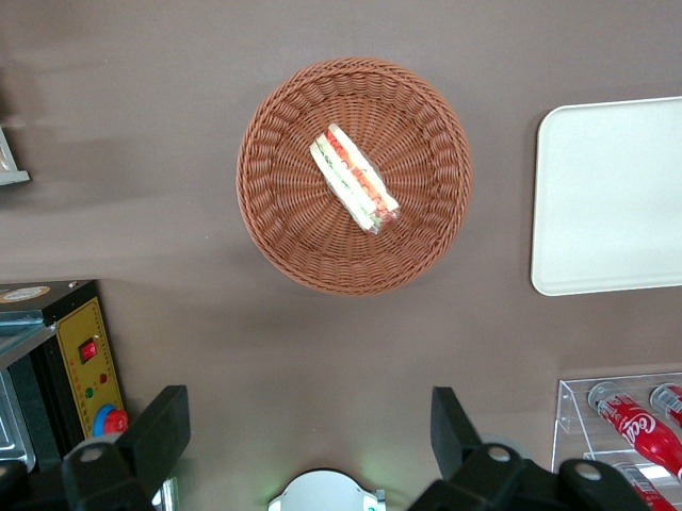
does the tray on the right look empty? yes, there's nothing on it.
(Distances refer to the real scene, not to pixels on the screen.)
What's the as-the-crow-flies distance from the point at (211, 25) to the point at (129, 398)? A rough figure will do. My estimate is 56 centimeters.
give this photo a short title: wrapped sandwich in a basket
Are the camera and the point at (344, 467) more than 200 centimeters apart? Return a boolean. false
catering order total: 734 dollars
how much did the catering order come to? 734 dollars
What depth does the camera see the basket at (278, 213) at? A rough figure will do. Roughly 57 centimeters from the viewpoint.
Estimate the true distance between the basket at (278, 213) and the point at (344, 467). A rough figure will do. About 45 centimeters apart.
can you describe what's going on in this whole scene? a round wicker basket holding a wrapped sandwich sits on a plain grey-brown surface, with a white tray to its right. a black and yellow machine is at the lower left, and red-labelled bottles lie in a clear container at the lower right. dark gripper fingers poke in from the bottom edge.
